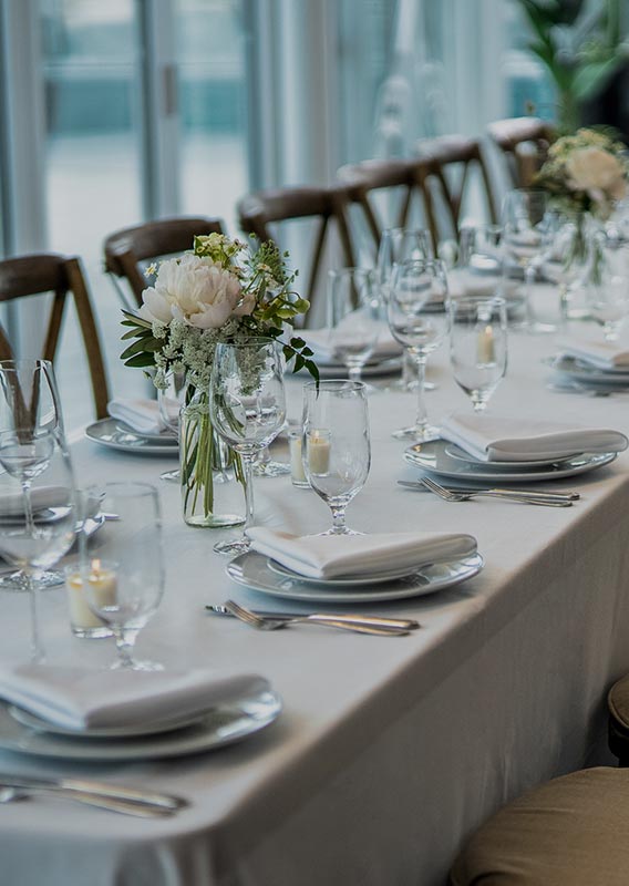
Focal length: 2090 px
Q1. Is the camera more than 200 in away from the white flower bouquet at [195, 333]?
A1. no

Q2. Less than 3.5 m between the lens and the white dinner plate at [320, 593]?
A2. yes

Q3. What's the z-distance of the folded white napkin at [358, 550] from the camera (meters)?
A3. 2.112 m

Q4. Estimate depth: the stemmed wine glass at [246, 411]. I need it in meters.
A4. 2.251 m

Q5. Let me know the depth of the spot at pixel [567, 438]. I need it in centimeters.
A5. 254.5 cm

